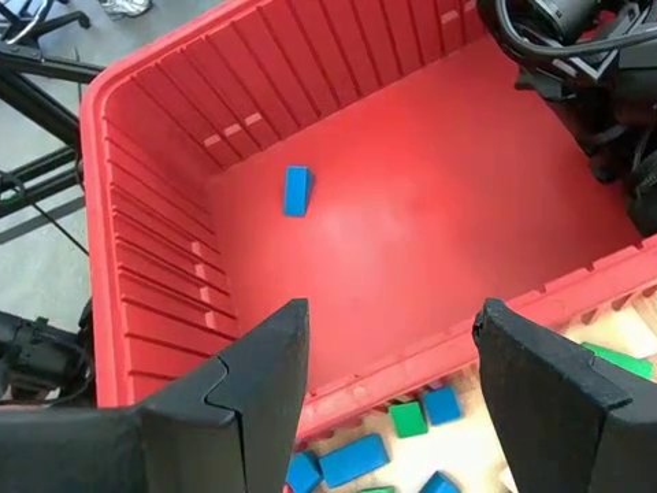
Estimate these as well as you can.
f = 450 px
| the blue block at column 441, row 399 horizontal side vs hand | right |
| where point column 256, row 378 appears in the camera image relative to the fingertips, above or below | below |
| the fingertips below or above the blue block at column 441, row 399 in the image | above |
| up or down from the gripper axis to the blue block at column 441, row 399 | down |
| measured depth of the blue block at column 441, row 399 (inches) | 17.0 |
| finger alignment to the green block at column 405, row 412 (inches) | 1.3 right; 9.9 down |
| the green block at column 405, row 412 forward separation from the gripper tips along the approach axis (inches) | 10.1 |
